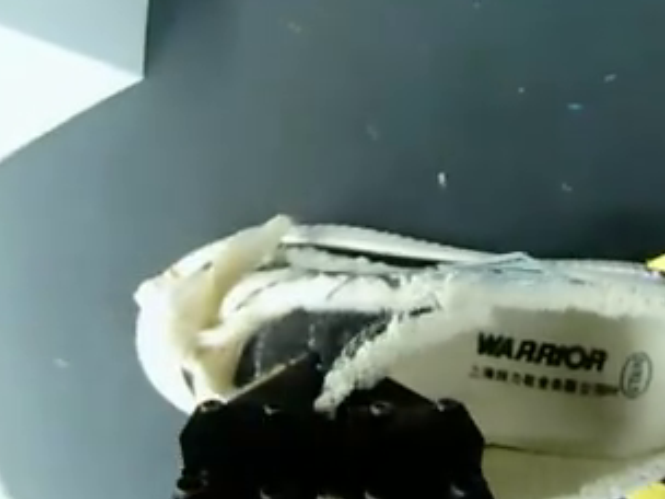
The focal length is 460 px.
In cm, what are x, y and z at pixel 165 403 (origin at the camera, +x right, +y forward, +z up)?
(-10.7, 27.5, -10.2)

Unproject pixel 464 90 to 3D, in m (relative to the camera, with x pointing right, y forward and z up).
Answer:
(0.061, 0.198, 0.072)

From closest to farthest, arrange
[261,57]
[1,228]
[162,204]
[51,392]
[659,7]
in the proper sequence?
[659,7]
[261,57]
[162,204]
[51,392]
[1,228]

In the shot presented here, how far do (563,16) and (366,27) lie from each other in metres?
0.101

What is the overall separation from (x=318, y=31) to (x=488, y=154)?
0.115 m

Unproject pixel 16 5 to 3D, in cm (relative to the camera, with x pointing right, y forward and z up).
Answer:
(-18.3, 19.2, 13.4)

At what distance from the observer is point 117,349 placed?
0.296m

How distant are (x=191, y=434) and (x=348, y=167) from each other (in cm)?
16.1

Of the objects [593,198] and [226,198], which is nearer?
[593,198]

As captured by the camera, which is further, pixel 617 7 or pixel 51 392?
pixel 51 392

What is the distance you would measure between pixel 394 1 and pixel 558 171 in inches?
4.71

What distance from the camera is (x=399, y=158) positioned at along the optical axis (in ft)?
0.695

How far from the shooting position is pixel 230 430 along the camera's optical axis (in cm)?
8.8

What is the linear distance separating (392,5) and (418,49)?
1.21 inches

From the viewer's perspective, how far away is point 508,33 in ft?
0.615

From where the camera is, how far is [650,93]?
0.522 feet

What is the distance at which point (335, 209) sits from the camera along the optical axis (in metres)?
0.225

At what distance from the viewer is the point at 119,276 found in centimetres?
29.5

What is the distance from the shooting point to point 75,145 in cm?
32.6

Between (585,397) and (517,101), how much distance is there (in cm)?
12.7

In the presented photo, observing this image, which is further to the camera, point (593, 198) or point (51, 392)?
point (51, 392)

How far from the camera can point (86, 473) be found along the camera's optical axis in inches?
12.67

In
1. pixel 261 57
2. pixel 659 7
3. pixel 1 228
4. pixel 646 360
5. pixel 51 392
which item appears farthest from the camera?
pixel 1 228
